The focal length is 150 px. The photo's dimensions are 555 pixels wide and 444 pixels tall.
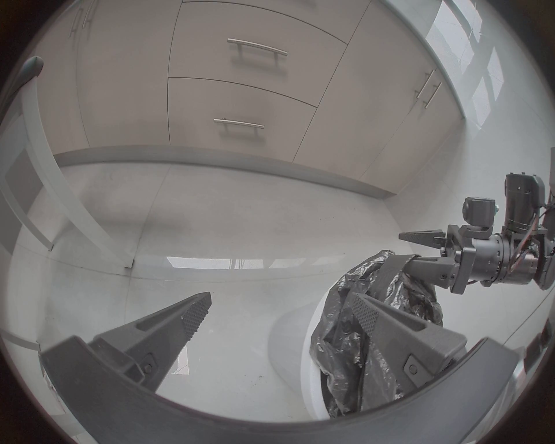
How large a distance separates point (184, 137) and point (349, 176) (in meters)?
0.706

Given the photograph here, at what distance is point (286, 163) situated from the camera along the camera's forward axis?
63.0 centimetres

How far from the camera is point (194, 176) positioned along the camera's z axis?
0.512 meters

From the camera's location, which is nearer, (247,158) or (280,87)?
(280,87)

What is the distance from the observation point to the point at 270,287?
0.371m

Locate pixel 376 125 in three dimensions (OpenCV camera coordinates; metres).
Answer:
(0.383, -0.373, 0.451)

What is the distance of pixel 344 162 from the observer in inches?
23.29

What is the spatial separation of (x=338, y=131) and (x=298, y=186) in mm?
292

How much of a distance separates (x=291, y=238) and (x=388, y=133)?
595 mm

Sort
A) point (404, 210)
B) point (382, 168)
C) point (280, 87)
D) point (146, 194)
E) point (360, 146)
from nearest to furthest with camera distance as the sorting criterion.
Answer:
1. point (280, 87)
2. point (146, 194)
3. point (360, 146)
4. point (382, 168)
5. point (404, 210)

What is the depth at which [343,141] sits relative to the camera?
50.7cm

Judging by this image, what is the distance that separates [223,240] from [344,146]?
56.1 centimetres

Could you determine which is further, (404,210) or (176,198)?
(404,210)

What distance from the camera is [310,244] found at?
1.630ft

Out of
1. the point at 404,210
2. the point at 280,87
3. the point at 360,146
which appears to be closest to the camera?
the point at 280,87

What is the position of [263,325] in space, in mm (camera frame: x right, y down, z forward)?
(-33, 244, 308)

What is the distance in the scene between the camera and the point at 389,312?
60 mm

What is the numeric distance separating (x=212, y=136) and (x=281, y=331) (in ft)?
1.964

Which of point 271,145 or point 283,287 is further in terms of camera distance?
point 271,145

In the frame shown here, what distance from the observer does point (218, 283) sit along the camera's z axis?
336 millimetres

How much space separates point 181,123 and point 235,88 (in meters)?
0.197

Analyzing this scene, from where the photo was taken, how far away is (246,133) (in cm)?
44.1

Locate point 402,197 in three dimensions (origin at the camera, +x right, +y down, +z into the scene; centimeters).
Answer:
(81.3, -16.2, 79.4)
